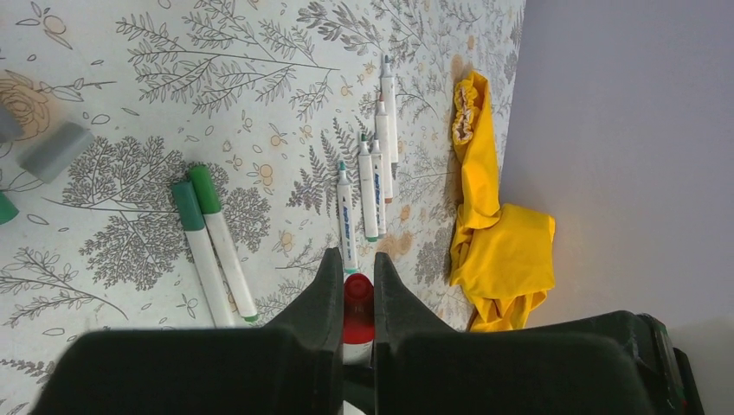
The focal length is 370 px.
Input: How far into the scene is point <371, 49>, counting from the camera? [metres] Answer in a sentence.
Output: Point <371, 49> is at a depth of 0.349 metres.
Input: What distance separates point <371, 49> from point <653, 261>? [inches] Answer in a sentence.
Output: A string stretched from point <371, 49> to point <653, 261> would measure 23.2 inches.
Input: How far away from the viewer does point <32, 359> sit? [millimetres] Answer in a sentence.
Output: From the lens, point <32, 359> is about 184 millimetres away.
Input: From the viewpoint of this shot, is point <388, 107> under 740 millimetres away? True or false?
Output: true
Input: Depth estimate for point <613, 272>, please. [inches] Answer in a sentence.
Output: The camera is separated from point <613, 272> by 25.5 inches.
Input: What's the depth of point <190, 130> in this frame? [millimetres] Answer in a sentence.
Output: From the viewpoint of this photo, point <190, 130> is 228 millimetres away.
